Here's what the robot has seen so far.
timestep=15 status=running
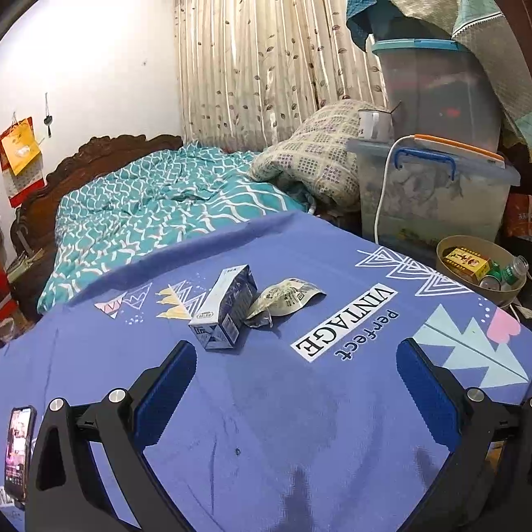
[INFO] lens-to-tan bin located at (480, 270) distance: 15 inches
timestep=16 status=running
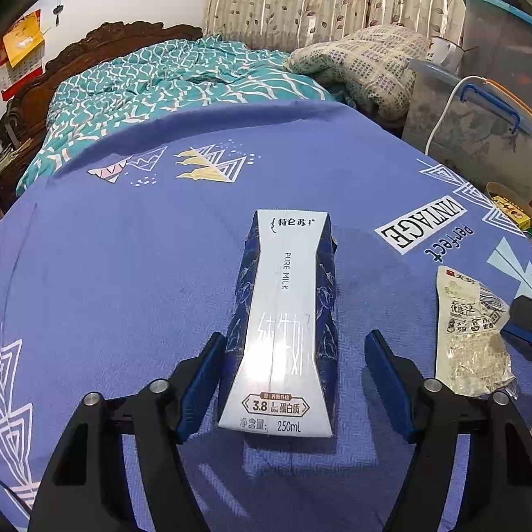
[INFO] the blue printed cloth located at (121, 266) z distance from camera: 7 inches
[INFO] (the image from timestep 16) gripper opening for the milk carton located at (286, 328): 2 inches
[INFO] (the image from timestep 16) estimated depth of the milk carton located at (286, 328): 4 inches
